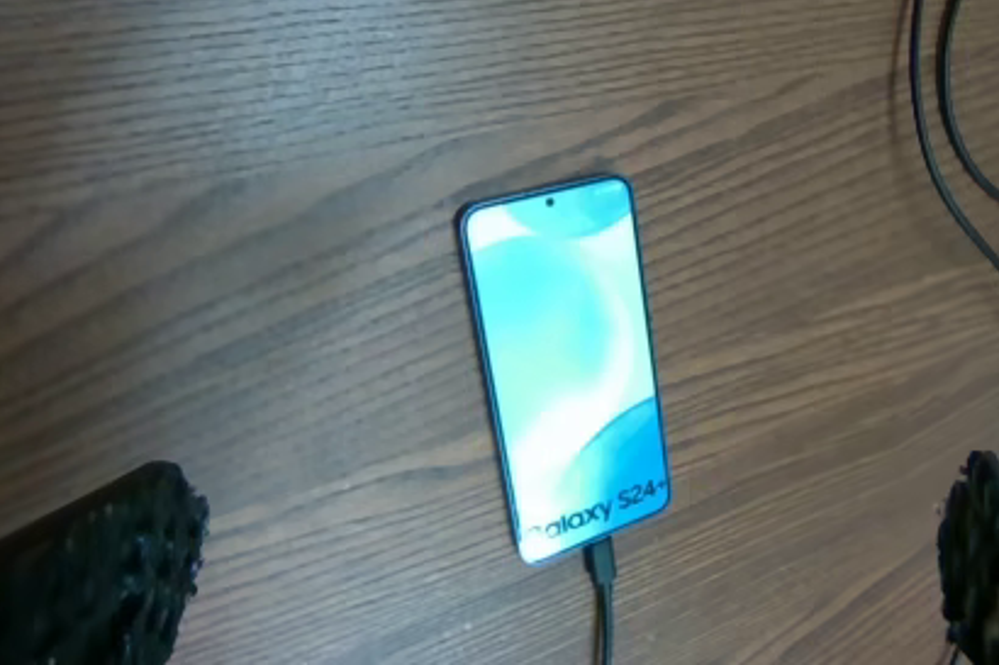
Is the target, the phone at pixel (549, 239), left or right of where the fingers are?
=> left
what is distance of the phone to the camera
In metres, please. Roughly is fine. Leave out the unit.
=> 0.32
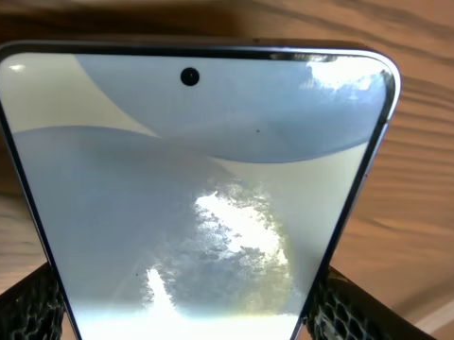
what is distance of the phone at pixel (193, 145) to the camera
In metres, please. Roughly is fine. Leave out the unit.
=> 0.06
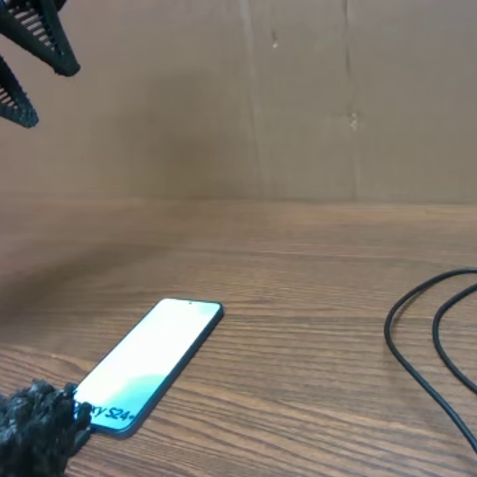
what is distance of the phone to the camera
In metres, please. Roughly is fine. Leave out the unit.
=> 0.36
